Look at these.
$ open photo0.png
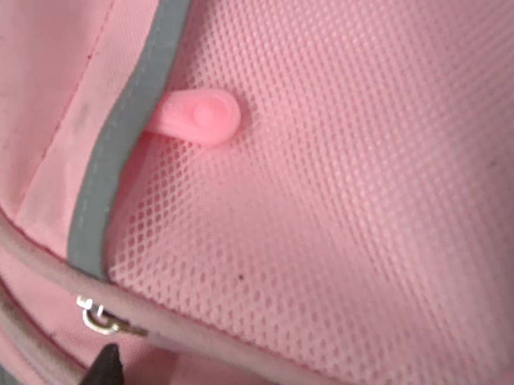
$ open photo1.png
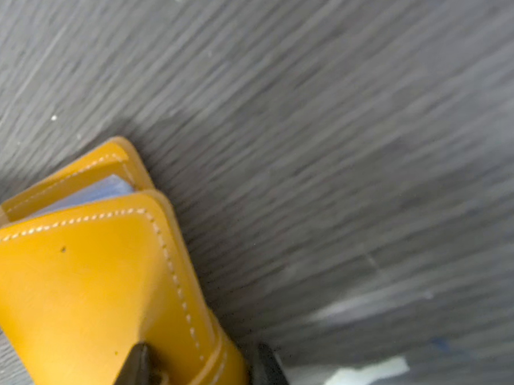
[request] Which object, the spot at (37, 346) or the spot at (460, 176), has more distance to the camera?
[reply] spot at (37, 346)
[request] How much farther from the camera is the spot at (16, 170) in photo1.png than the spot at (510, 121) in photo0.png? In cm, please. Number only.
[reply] 2.6
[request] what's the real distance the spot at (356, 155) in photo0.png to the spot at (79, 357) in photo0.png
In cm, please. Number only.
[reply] 8.1
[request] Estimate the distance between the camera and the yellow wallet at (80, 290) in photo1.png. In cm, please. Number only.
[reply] 9.0
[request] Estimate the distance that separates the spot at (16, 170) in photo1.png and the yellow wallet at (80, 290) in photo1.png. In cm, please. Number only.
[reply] 4.3
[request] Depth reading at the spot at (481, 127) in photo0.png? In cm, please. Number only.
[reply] 7.8
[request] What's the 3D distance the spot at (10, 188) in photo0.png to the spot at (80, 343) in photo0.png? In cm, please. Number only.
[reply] 4.0
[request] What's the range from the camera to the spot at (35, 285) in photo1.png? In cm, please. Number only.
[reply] 9.7
